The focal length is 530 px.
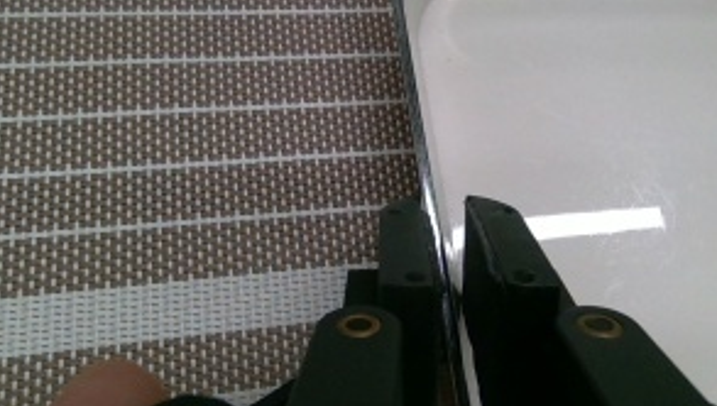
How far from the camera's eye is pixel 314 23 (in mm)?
129

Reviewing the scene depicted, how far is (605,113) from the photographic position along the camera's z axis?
0.390 feet

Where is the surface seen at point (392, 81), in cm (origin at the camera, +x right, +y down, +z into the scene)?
(0.8, -2.8, 12.5)

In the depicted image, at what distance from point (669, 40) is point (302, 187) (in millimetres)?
101

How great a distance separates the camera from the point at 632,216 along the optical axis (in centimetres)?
10.9

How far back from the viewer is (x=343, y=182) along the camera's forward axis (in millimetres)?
118

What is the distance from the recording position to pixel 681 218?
0.362 ft

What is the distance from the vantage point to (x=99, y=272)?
4.24 inches

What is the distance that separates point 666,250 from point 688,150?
0.028 metres

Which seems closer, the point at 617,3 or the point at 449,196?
the point at 449,196

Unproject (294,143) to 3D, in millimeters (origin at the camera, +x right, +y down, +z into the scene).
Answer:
(-14, -13, 120)

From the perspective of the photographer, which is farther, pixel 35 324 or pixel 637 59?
pixel 637 59

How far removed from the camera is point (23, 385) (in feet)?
0.330

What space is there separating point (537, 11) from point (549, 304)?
0.084m

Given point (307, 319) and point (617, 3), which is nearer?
point (307, 319)

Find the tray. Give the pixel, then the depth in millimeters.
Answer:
(664, 138), 119 millimeters

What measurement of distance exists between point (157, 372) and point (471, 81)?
0.087 meters

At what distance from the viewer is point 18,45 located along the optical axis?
0.394 ft
